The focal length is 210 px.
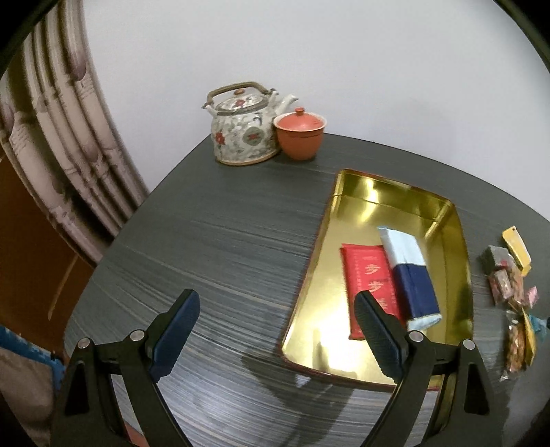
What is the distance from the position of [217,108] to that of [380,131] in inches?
12.76

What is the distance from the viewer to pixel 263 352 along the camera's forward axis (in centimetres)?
17.3

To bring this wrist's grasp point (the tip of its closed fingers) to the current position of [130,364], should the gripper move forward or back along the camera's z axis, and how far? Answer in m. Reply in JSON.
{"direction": "back", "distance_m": 0.082}

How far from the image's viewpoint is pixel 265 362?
0.546ft

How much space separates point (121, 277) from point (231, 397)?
0.681 ft

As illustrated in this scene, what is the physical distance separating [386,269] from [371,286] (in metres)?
0.027

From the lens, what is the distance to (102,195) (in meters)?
0.619

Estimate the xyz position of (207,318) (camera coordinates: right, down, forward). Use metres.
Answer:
(-0.070, 0.088, 0.196)

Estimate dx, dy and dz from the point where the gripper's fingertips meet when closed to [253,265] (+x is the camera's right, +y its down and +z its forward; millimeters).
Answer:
(-25, 3, 102)

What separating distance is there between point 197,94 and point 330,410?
629 mm

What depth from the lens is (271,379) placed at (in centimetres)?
15.6

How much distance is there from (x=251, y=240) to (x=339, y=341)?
0.151 metres

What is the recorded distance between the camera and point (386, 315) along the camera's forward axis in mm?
80

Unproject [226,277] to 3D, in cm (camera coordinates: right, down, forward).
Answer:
(-5.4, 5.0, 22.5)

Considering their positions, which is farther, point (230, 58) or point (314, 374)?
point (230, 58)

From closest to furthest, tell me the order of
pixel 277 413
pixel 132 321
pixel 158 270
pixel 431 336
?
pixel 277 413 < pixel 431 336 < pixel 132 321 < pixel 158 270

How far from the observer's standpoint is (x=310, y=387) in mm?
149

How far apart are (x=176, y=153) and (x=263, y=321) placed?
24.62 inches

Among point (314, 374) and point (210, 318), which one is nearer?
point (314, 374)

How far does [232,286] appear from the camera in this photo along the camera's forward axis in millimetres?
217

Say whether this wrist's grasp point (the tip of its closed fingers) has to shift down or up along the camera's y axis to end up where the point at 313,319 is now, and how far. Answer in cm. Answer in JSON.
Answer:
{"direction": "down", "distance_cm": 4.9}

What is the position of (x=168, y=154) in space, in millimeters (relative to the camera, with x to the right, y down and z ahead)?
(-363, -263, 619)

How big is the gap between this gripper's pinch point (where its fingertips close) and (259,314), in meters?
0.083

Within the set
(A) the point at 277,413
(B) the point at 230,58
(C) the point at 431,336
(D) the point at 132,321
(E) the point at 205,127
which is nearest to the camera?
(A) the point at 277,413

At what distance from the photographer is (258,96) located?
1.050 ft

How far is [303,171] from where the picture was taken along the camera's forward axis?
33.5cm

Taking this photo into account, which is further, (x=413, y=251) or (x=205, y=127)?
(x=205, y=127)
